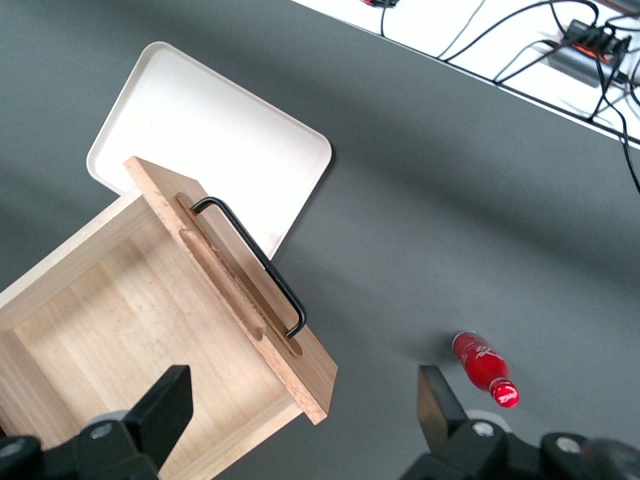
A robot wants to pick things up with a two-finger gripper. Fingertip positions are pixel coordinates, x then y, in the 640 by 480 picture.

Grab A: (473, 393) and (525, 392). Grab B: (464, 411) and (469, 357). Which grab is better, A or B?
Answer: A

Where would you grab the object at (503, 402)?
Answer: [[479, 395], [512, 370]]

